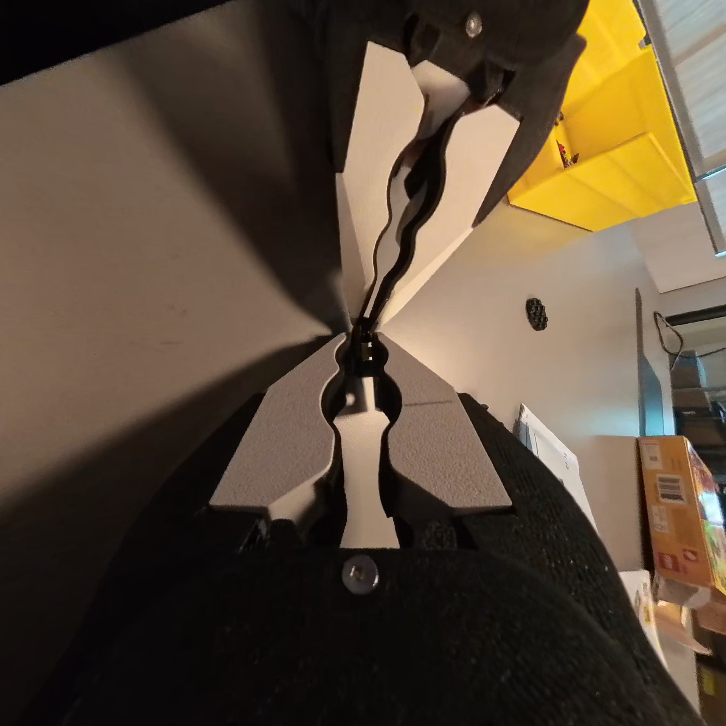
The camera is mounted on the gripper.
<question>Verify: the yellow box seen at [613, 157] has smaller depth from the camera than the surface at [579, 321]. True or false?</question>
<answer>True.</answer>
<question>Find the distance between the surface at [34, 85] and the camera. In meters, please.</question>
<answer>0.100 m.</answer>
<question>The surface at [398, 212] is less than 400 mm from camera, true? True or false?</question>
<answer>True.</answer>
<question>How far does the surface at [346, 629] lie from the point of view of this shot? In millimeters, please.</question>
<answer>44 mm.</answer>
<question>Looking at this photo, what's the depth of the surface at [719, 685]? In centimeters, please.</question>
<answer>160.2 cm.</answer>
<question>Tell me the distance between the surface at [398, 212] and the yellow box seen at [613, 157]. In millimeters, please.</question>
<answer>182 mm.</answer>
